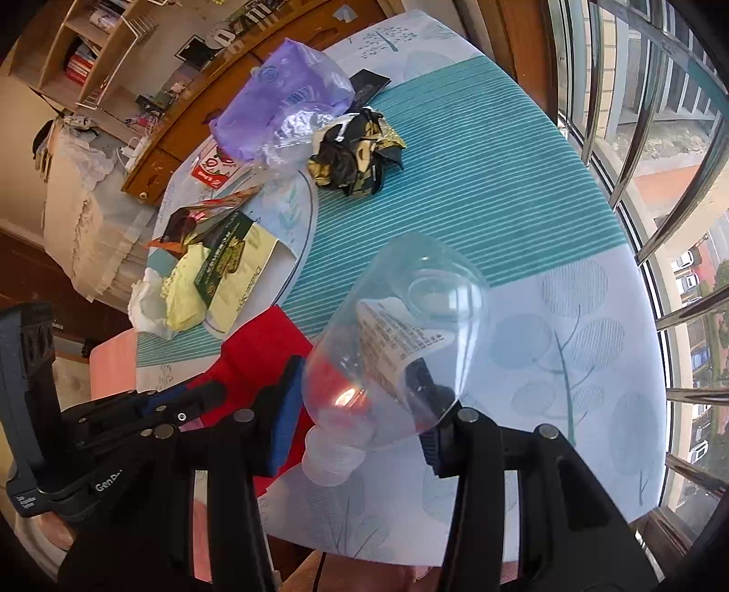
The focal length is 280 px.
> So how far away from us is point (383, 528) in this picture?
A. 0.148 metres
B. 0.213 metres
C. 0.103 metres
A
> From this vantage point, how far off is point (335, 415)?
A. 0.090 metres
B. 0.057 metres
C. 0.141 metres
A
> how far away is point (154, 331) from point (407, 95)
A. 0.694 metres
B. 0.403 metres
C. 0.234 metres
B
> Work out how far point (369, 65) is from the camera's viewpoint.
A. 0.300 metres
B. 0.485 metres
A
> Between point (538, 365) and point (407, 95), what's closest to the camera?
A. point (538, 365)
B. point (407, 95)
A
